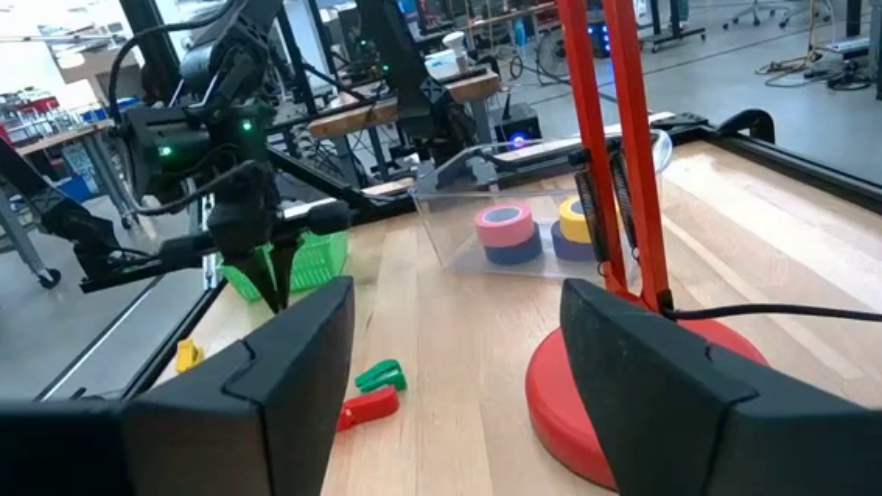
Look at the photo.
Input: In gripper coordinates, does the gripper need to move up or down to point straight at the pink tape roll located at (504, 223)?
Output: down
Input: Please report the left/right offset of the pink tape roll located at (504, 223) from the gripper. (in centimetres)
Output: 7.4 centimeters right
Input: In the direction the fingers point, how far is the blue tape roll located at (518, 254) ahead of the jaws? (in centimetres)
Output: 35.7 centimeters
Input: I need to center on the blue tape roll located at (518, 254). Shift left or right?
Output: right
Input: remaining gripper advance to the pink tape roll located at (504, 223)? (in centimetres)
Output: 35.1 centimeters
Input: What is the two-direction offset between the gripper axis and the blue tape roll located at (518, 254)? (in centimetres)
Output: 9.1 centimeters right, 15.7 centimeters down
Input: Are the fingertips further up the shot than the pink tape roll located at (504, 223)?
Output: no
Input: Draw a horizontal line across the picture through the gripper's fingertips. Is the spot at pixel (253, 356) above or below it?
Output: below
